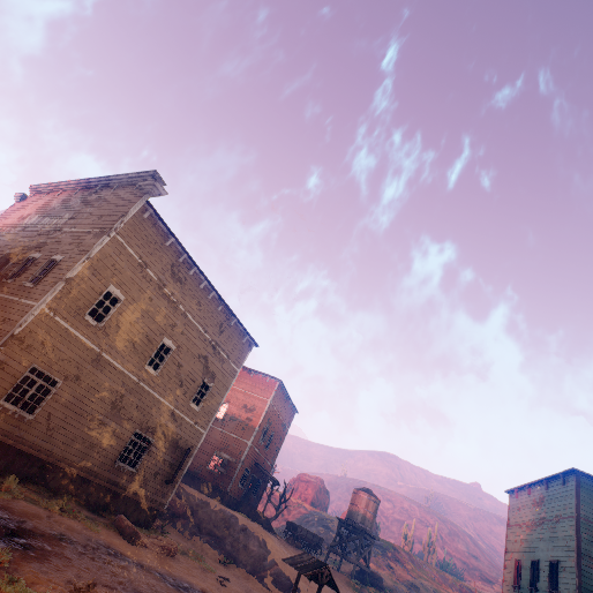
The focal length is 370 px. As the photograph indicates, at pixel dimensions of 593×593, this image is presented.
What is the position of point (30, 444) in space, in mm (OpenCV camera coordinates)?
(-9793, 5393, 13716)

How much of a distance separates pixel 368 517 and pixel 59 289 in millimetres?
31968

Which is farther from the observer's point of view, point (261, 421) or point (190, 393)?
point (261, 421)

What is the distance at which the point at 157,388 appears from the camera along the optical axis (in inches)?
722

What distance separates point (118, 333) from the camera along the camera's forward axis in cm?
1613

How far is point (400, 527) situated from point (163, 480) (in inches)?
2709

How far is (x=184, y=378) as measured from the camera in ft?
64.9

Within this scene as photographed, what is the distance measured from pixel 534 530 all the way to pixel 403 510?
6283cm

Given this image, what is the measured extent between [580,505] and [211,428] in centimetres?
2674

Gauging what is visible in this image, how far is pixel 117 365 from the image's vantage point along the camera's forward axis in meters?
16.3

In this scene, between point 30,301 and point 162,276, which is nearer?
point 30,301

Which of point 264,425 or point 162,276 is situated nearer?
point 162,276

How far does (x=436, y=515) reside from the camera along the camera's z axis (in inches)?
3104

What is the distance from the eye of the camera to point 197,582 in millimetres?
13916

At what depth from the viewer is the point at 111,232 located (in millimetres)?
15180

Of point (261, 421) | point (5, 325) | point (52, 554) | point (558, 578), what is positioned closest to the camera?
point (52, 554)

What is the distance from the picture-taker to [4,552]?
282 inches

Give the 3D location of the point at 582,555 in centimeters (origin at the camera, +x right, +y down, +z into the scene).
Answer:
(1298, 1172, 1823)

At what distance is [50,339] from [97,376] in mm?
2665

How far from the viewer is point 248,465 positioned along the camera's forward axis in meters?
33.9

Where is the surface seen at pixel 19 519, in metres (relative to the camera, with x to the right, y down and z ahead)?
(-7.07, 5.63, 9.63)

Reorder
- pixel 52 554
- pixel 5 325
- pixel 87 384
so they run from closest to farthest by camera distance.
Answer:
pixel 52 554
pixel 5 325
pixel 87 384

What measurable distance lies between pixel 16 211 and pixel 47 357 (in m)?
14.0
